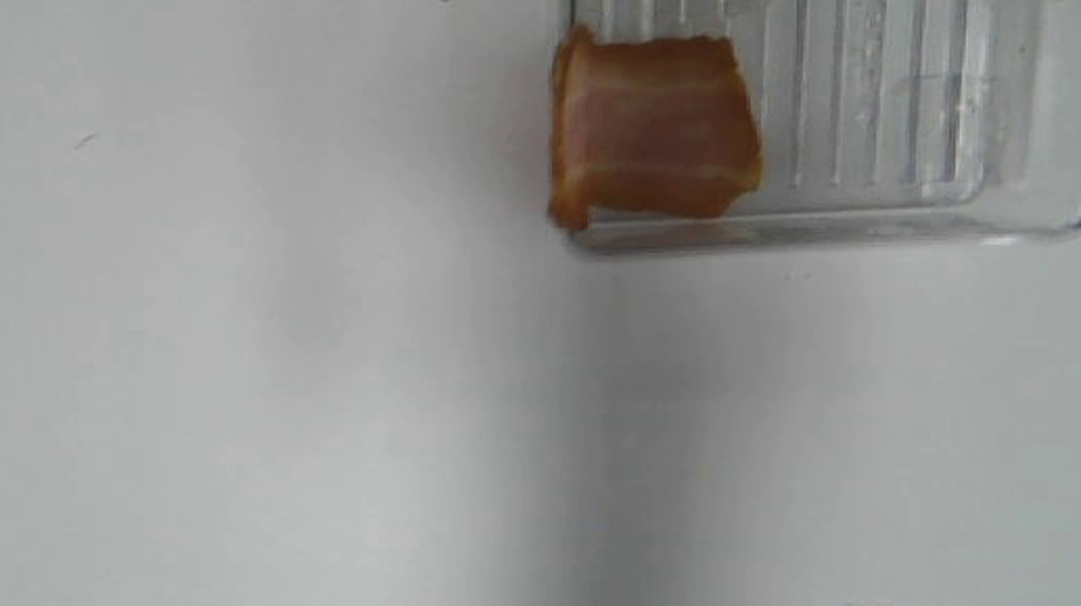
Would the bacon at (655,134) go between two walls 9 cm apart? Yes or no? yes
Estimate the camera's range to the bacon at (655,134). The bacon at (655,134) sits about 29.7 cm away.
